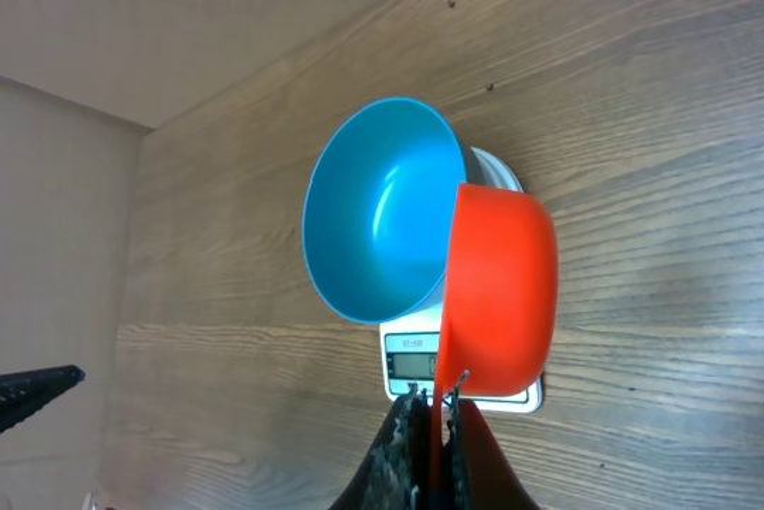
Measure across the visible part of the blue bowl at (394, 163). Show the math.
Real size ≈ 16.5 cm
Edge pixels: (347, 317), (421, 103)
Apparent size = √((421 − 347)² + (317 − 103)²) = 226 px
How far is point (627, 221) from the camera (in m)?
0.329
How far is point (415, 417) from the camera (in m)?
0.080
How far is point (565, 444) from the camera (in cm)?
33.3
